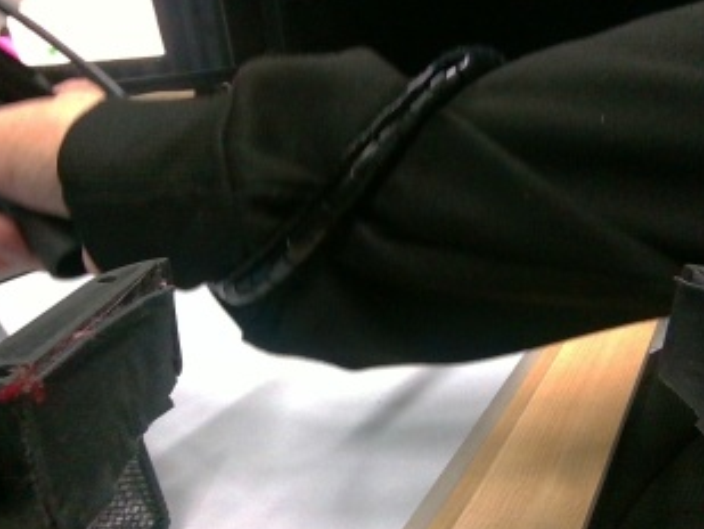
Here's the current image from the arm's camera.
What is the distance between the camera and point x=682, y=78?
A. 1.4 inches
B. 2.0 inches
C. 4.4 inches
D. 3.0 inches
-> C
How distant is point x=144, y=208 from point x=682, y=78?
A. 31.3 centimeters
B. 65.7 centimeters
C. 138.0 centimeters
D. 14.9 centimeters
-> D
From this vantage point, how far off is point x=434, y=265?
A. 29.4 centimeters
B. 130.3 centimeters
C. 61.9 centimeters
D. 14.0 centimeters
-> D
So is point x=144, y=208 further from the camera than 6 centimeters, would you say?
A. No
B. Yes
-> B
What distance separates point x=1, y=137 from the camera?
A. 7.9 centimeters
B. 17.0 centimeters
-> B
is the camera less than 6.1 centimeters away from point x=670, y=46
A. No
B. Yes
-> A
